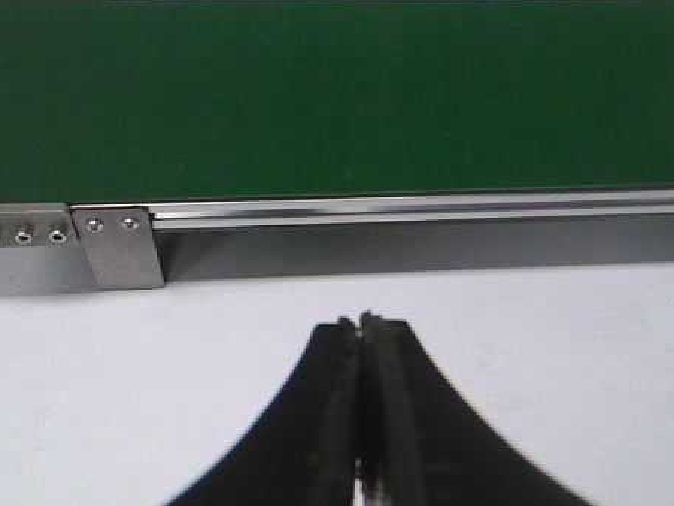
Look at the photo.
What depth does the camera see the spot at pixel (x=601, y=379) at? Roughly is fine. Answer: 39 cm
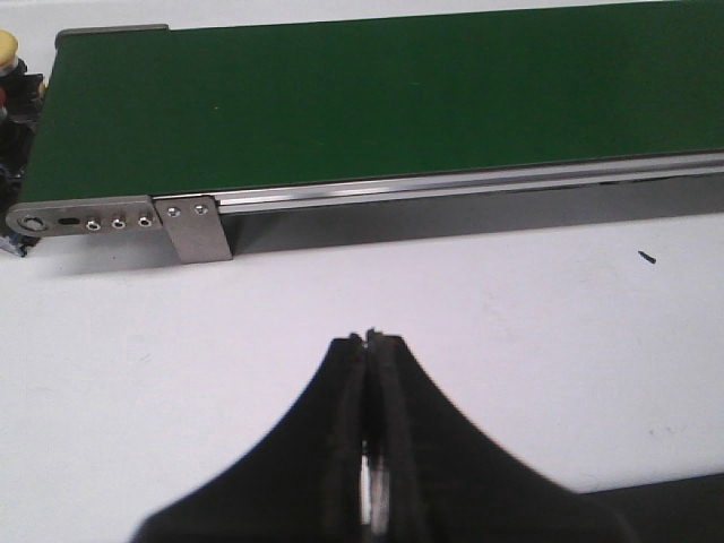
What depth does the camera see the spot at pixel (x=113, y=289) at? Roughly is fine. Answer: 36 cm
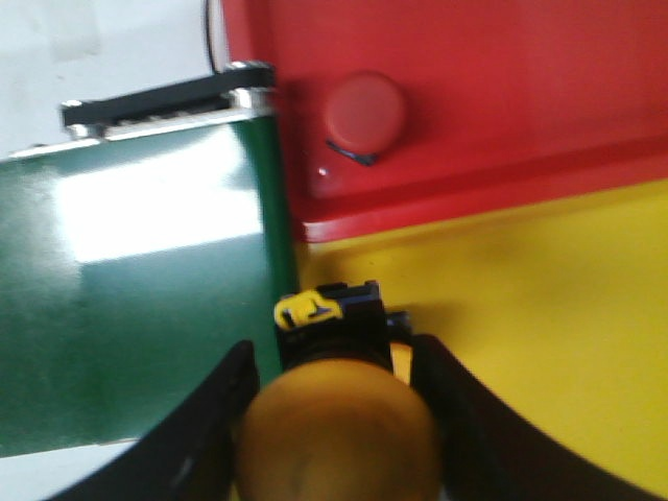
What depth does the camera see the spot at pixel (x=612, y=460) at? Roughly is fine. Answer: 31 cm
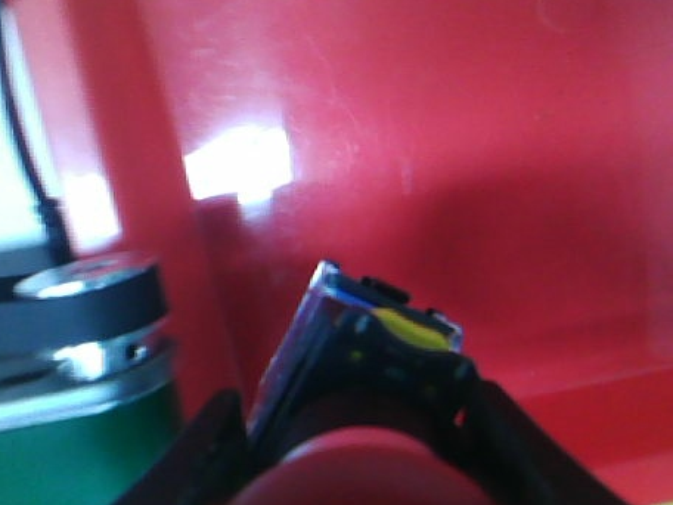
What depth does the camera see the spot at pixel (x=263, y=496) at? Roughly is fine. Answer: 8 cm
